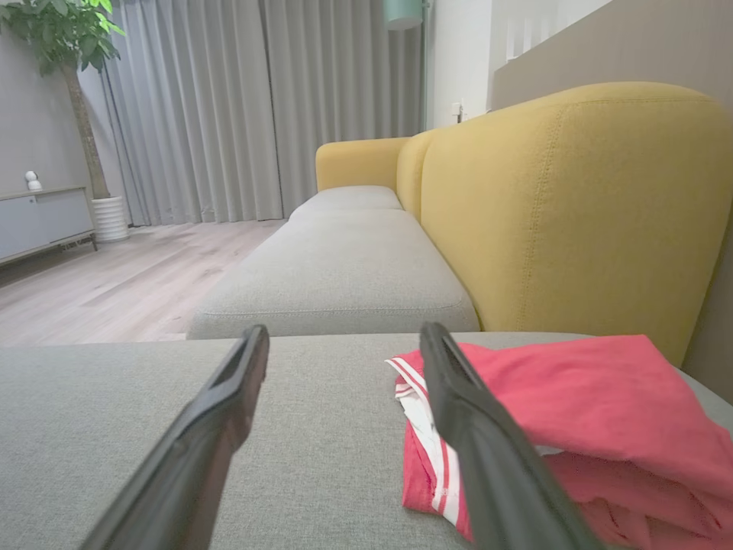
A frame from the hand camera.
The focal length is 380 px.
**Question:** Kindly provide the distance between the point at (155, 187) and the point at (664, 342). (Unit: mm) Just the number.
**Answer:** 4303

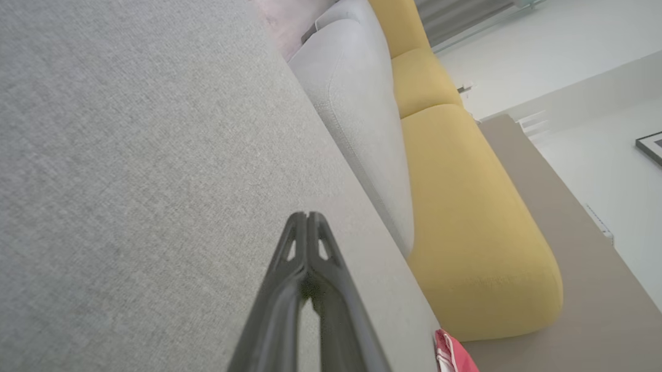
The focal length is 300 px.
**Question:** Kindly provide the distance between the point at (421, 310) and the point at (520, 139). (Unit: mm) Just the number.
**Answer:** 1468

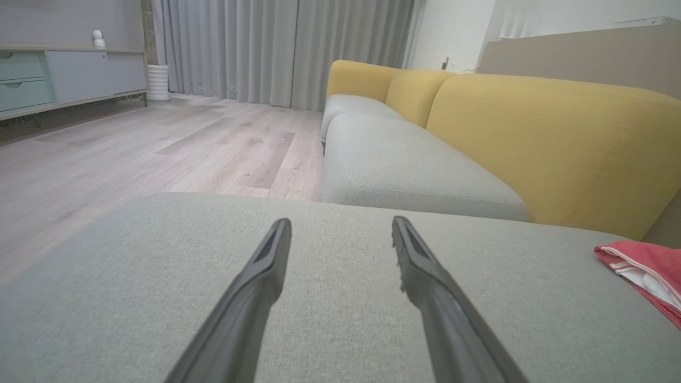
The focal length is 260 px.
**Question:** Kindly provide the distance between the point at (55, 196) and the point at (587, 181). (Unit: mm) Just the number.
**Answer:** 1794

